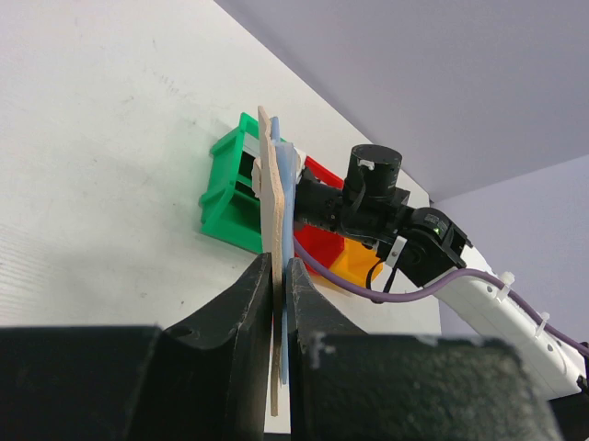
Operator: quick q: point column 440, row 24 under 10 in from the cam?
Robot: No.
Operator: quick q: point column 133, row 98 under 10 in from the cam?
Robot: No.
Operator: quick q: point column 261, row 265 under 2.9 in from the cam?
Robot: No.
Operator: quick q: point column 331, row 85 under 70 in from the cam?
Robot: Yes.
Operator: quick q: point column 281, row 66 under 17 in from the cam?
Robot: No.
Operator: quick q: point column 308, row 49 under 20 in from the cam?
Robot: No.
